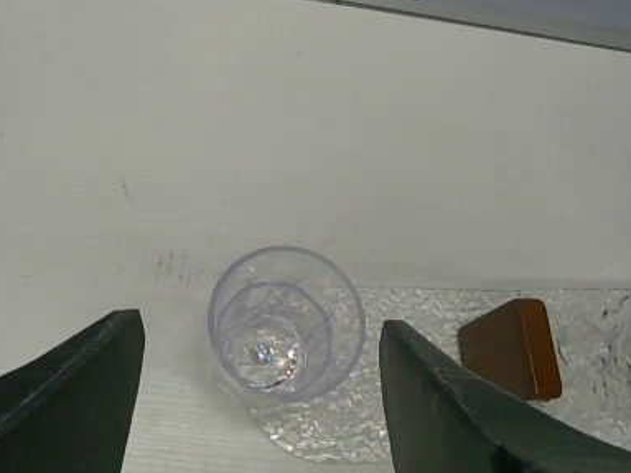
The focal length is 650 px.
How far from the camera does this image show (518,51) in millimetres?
569

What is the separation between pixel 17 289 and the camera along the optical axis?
400 mm

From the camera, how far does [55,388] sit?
3.72 inches

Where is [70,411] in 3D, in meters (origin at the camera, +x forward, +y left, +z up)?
(0.100, 0.039, -0.028)

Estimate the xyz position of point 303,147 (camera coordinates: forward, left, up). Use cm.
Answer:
(48.6, 0.9, 6.6)

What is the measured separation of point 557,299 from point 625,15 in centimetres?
29.9

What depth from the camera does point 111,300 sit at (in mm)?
410

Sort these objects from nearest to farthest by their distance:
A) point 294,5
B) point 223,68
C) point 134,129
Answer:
1. point 134,129
2. point 223,68
3. point 294,5

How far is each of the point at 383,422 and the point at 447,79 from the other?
283mm

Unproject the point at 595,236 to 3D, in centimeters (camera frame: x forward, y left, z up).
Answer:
(51.6, -21.8, 0.0)

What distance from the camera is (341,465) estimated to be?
406 millimetres

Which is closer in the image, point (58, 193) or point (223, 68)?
point (58, 193)

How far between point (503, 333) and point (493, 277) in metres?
0.090

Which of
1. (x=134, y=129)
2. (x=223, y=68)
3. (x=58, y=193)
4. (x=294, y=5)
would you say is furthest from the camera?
(x=294, y=5)

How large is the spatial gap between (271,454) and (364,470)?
6.1 centimetres

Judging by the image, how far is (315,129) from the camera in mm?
494

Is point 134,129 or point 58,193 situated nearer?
point 58,193

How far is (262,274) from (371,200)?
0.454ft

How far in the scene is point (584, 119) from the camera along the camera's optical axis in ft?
1.829

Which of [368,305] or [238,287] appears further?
[368,305]

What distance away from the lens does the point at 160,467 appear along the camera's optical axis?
38.0 cm

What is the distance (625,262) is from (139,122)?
1.260 ft

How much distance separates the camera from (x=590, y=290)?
495 millimetres
